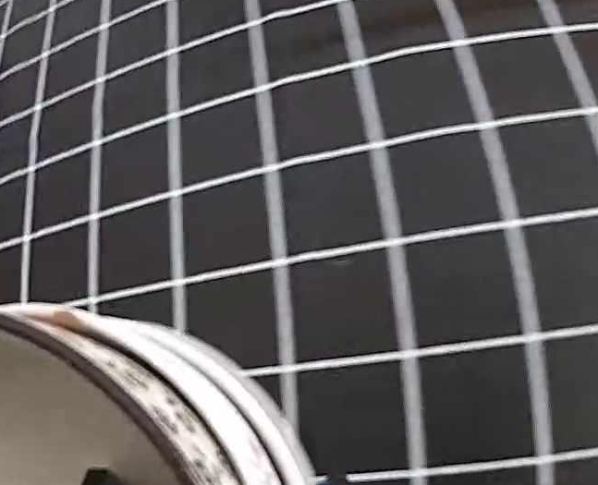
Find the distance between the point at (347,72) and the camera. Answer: Its depth is about 268 mm.
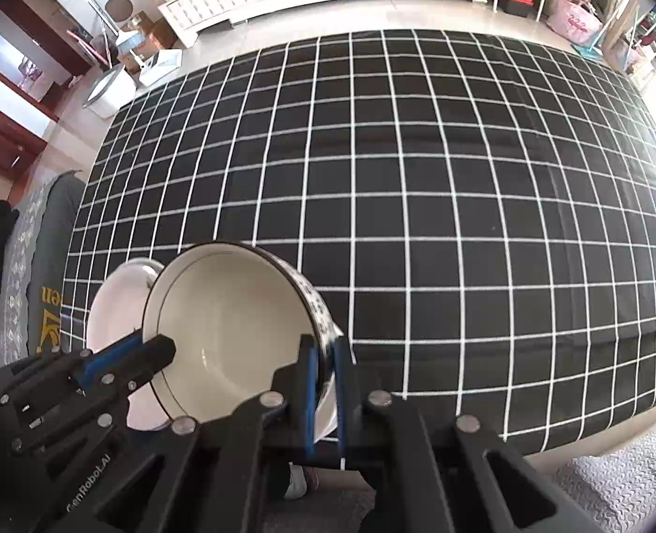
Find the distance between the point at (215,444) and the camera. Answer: Its depth is about 63 mm.
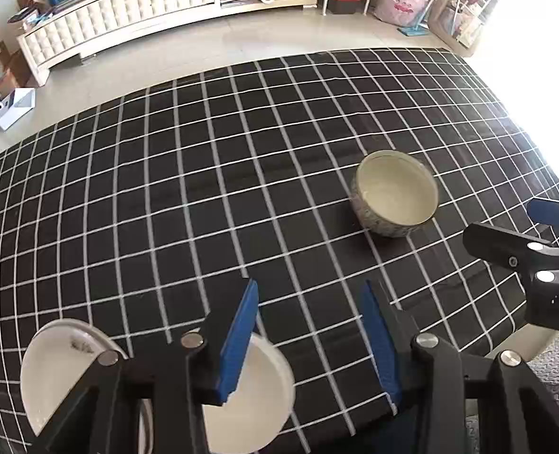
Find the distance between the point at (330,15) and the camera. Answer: Its depth is about 1361 mm.
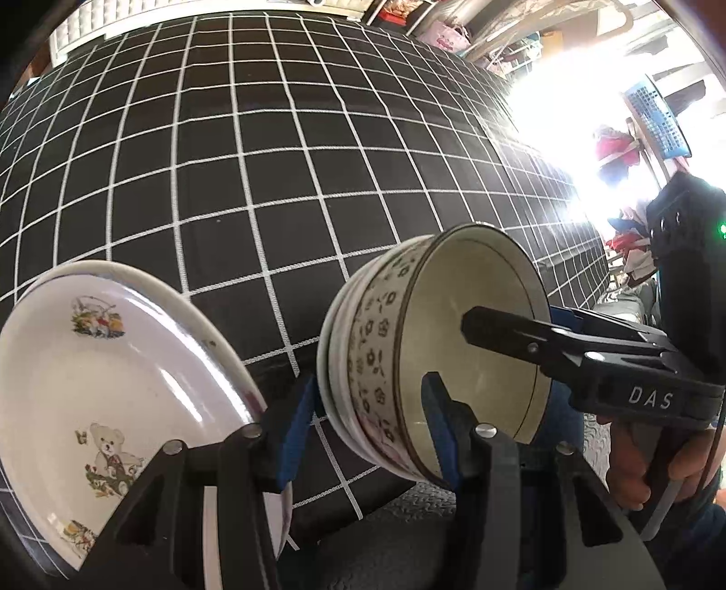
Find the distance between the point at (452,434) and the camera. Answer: Its depth is about 77 mm.
